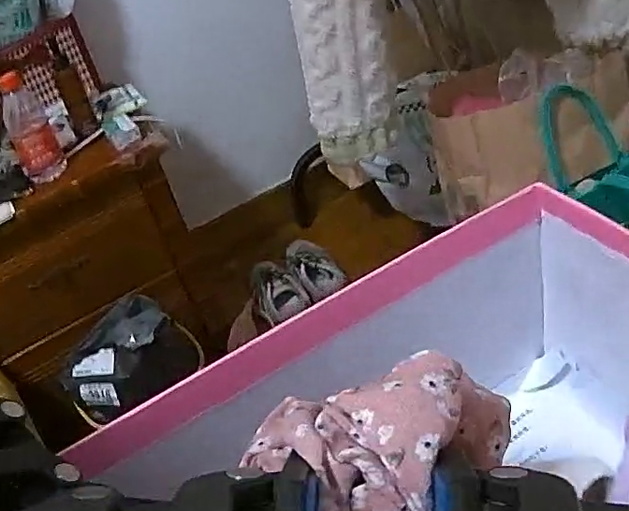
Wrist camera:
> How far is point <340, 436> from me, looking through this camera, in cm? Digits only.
13.1
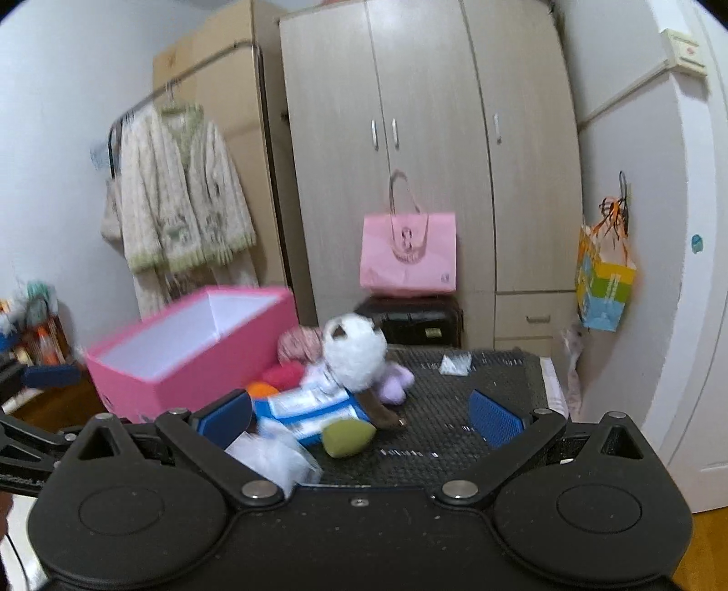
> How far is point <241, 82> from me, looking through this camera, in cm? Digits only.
115.9
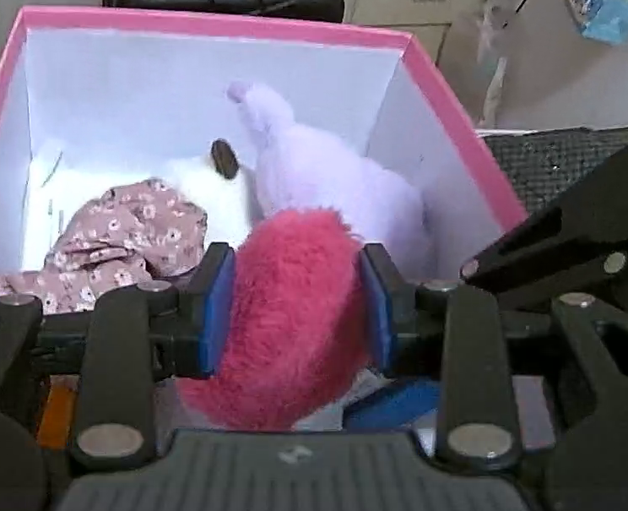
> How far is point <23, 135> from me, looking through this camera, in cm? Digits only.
28.9
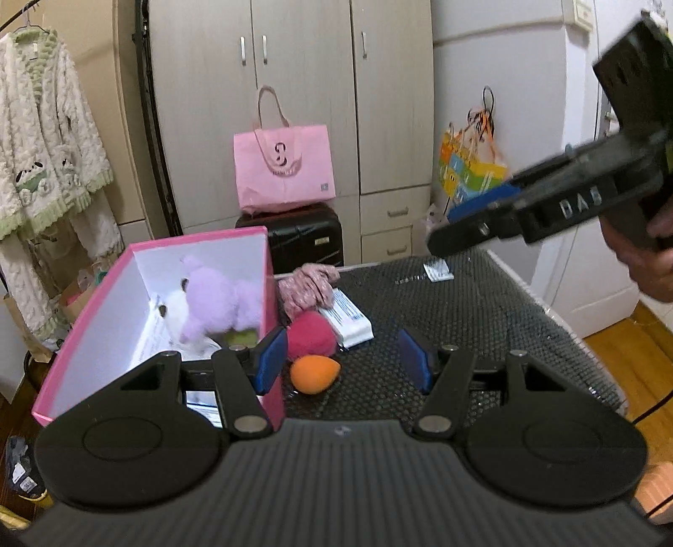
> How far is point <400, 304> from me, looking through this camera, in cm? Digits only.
41.7
